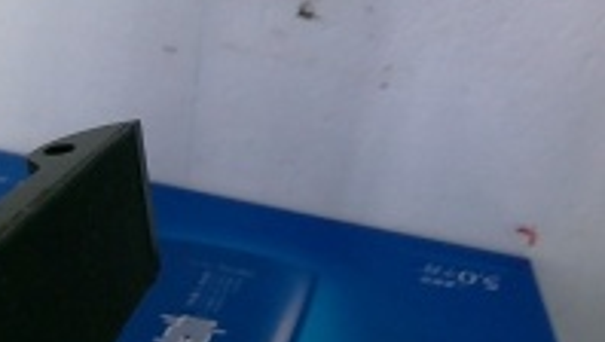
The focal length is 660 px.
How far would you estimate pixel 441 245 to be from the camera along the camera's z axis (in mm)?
276

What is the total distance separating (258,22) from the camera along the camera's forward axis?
0.263 metres

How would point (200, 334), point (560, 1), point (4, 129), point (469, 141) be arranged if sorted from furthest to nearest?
1. point (4, 129)
2. point (469, 141)
3. point (560, 1)
4. point (200, 334)

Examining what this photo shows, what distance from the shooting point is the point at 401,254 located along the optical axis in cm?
26.5

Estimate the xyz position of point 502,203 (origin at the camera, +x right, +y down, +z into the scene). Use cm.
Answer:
(8.6, 1.4, 27.5)

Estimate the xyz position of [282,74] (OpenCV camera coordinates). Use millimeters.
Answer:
(-7, -39, 269)

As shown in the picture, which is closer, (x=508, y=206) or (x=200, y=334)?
(x=200, y=334)

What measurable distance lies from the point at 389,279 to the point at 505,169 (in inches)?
2.79

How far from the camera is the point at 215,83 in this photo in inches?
10.79

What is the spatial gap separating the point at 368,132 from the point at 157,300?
0.348 ft

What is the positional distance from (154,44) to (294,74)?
0.186 feet

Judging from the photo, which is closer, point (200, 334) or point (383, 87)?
point (200, 334)

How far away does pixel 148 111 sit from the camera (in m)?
0.282

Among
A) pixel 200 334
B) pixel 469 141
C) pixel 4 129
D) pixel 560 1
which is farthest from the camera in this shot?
pixel 4 129

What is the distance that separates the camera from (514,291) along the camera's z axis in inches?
9.80

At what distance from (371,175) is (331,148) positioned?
20mm

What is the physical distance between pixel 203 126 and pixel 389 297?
105mm

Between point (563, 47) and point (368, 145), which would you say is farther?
point (368, 145)

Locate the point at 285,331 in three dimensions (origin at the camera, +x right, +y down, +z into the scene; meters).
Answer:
(-0.004, 0.049, 0.211)

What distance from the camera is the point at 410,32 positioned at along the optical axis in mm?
256

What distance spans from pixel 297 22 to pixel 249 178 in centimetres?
6.9

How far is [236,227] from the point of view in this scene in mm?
268

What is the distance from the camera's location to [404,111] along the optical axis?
267 millimetres
